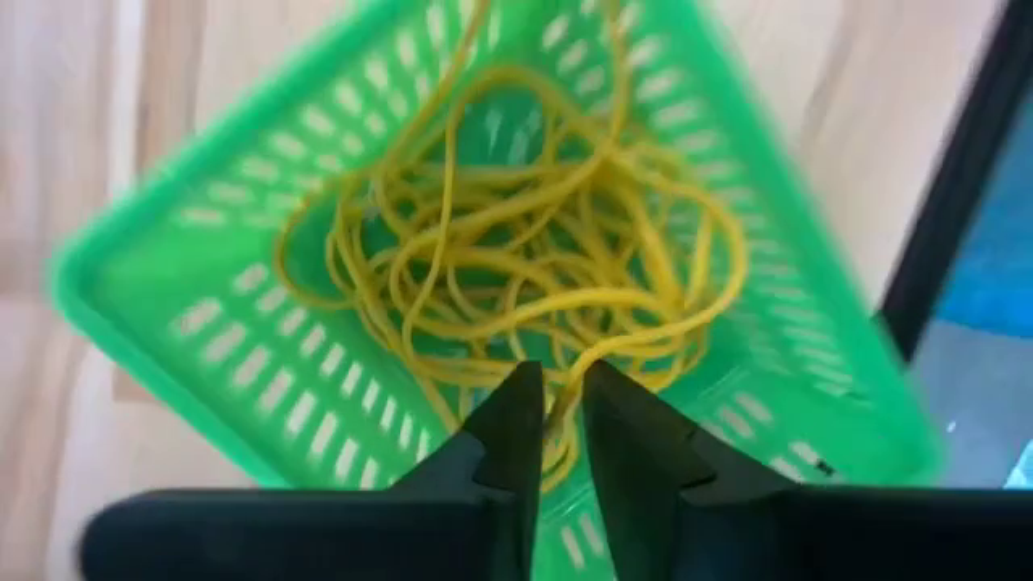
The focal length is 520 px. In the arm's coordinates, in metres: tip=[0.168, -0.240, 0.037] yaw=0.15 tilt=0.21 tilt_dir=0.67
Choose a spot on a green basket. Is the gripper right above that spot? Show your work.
Green basket: pixel (212, 276)
Going straight down, the gripper lands at: (534, 334)
Offset right in the picture ~ -0.074 m
Offset up in the picture ~ 0.022 m
Picture right, in the arm's axes = (cos(yaw), sin(yaw)) = (cos(0.15), sin(0.15)) = (0.989, 0.149)
Picture up, in the arm's axes = (-sin(yaw), cos(yaw)) = (-0.149, 0.989)
Move = offset right * picture right + offset up * picture up = -0.074 * (0.989, 0.149) + 0.022 * (-0.149, 0.989) = (-0.076, 0.011) m
New position = tip + move = (0.168, -0.240) + (-0.076, 0.011) = (0.092, -0.229) m
Length of the move = sqrt((-0.076)**2 + 0.011**2) = 0.077 m
Lined up (within 0.02 m)? 0.077 >= 0.02, so no
